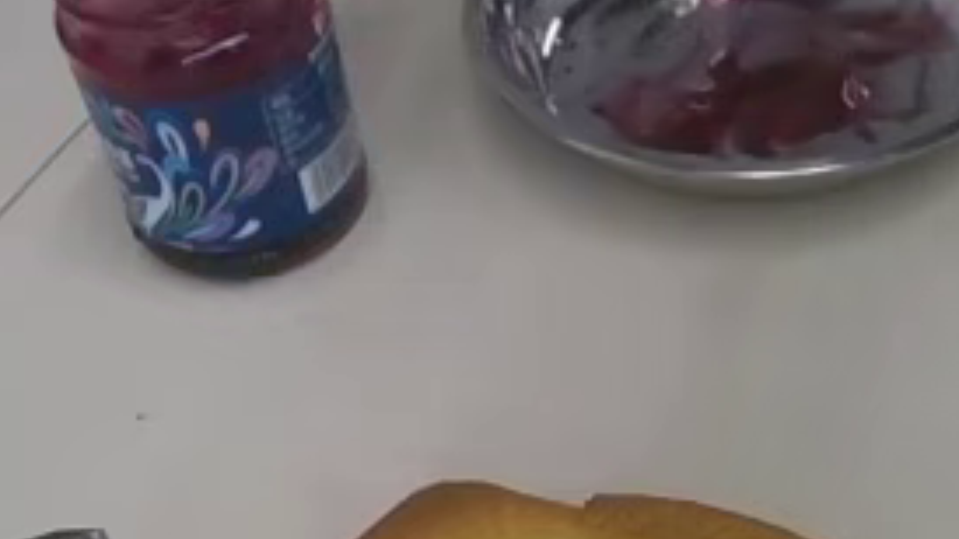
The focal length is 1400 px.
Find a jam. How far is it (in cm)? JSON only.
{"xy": [204, 57], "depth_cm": 27.4}
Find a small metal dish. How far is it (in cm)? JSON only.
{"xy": [771, 15], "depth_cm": 35.6}
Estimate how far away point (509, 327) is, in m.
0.303
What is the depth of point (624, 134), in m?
0.334
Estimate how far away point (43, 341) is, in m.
0.316
